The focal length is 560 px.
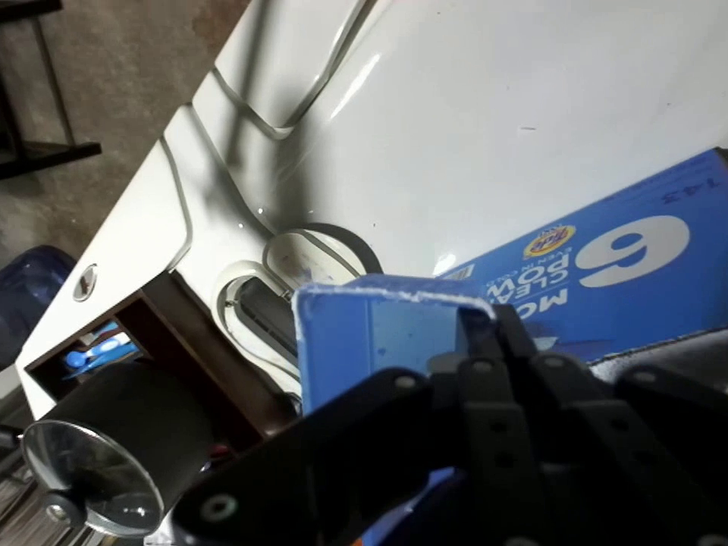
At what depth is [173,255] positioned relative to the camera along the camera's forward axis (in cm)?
69.5

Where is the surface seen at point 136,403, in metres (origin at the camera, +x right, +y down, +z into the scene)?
(-0.257, 0.149, 0.645)

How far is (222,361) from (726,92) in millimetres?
593

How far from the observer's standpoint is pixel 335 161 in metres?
0.566

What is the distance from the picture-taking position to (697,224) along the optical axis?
0.352m

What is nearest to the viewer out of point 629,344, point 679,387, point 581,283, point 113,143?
point 679,387

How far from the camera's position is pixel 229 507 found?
0.086 metres

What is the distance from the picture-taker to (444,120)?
50.5 cm

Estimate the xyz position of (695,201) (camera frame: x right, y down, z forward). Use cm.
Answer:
(23.1, -5.0, 37.7)

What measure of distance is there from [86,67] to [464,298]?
65.18 inches

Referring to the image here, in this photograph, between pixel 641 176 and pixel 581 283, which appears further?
pixel 641 176

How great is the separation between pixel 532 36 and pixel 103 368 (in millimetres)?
607

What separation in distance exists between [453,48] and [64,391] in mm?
709

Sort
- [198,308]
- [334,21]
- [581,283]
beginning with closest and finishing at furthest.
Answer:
[581,283] < [334,21] < [198,308]

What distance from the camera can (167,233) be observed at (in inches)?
27.25

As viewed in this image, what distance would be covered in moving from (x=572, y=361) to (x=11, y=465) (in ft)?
7.531

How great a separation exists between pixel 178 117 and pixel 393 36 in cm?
29.6

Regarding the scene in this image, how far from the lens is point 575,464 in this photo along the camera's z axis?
101 mm

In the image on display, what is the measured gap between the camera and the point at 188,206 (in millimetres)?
665

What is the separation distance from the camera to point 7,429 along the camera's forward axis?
66.1 centimetres

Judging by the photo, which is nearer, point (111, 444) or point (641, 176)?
point (641, 176)

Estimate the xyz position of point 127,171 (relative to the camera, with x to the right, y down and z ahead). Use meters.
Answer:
(-0.689, -0.299, 1.667)

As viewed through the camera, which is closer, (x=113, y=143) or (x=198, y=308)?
(x=198, y=308)
